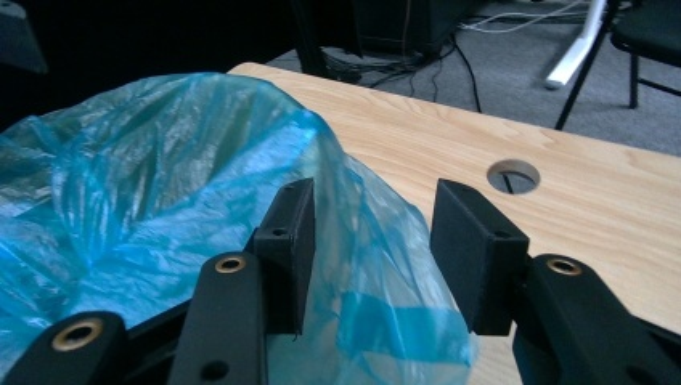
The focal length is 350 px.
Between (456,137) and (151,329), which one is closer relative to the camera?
(151,329)

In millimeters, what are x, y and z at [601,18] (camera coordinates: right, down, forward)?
(1092, -729, 1439)

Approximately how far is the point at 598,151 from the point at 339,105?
0.321m

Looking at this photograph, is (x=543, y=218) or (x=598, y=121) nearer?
(x=543, y=218)

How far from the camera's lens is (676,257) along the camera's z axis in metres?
0.268

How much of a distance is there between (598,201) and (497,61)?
4.758ft

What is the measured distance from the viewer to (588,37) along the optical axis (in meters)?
1.429

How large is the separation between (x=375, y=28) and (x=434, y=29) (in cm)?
26.0

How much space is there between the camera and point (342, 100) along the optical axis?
0.520 metres

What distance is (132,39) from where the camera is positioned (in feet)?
3.596

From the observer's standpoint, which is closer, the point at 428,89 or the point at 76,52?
the point at 76,52

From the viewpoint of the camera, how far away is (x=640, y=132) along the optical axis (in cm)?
109.3

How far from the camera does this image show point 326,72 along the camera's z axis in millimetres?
1677

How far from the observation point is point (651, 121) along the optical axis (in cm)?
111.2

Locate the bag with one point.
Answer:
[386,307]

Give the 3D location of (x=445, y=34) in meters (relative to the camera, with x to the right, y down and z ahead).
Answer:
(0.500, -0.746, 1.626)

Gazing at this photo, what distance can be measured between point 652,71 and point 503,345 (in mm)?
1520

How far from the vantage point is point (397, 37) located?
1531 millimetres
